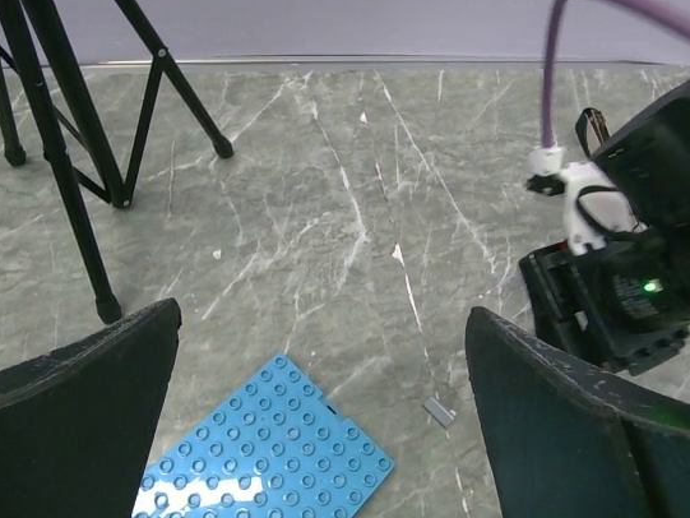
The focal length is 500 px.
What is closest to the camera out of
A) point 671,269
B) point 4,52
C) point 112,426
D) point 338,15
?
point 112,426

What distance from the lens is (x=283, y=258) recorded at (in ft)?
1.591

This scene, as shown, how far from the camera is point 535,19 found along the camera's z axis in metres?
0.666

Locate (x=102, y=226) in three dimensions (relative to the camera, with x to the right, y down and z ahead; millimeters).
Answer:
(-235, -32, 480)

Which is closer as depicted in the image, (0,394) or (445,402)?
(0,394)

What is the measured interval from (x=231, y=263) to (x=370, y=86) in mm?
310

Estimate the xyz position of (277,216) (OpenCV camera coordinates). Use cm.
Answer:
(-6.9, -4.4, 51.0)

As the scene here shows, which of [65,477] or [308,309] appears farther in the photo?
[308,309]

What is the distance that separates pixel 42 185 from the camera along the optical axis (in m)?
0.498

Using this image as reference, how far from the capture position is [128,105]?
0.572 m

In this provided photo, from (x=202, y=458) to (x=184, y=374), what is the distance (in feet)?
0.252

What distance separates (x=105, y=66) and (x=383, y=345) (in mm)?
479

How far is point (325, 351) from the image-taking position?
43.8 centimetres

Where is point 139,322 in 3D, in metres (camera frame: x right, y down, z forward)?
(-0.051, 0.016, 0.124)

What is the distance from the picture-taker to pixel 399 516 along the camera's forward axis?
375 mm

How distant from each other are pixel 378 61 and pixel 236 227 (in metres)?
0.325

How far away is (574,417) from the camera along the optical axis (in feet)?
0.263

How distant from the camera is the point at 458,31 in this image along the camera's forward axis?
0.665 m

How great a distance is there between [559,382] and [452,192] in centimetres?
48.3

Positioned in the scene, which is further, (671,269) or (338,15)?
(338,15)

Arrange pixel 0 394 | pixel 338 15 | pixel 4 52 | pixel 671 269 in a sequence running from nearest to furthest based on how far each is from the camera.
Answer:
pixel 0 394, pixel 671 269, pixel 4 52, pixel 338 15

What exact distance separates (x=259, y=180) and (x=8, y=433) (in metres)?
0.473

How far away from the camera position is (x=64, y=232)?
1.548 feet
